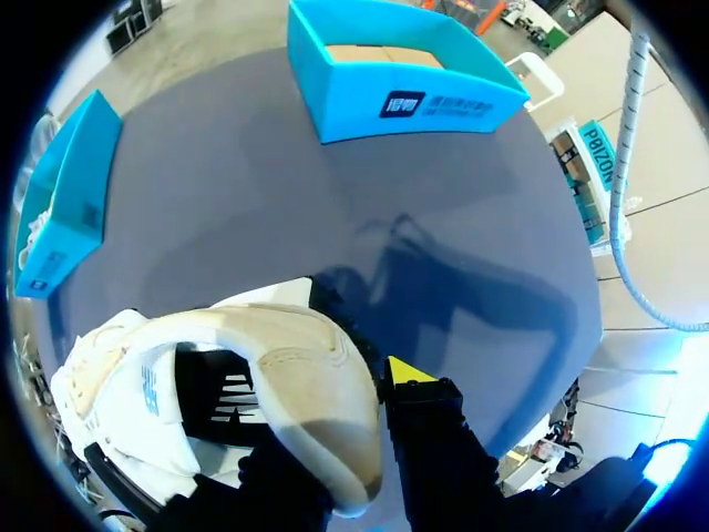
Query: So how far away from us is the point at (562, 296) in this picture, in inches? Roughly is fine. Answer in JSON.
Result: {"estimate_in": 15}
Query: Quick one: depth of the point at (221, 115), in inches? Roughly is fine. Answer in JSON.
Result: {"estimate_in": 10}
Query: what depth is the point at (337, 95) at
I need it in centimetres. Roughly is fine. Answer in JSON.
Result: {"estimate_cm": 20}
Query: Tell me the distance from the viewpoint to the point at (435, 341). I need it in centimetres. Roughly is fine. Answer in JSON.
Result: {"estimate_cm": 30}
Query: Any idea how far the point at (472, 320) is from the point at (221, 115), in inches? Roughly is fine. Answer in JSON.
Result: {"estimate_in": 20}
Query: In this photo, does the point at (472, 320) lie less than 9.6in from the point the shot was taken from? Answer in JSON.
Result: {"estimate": false}
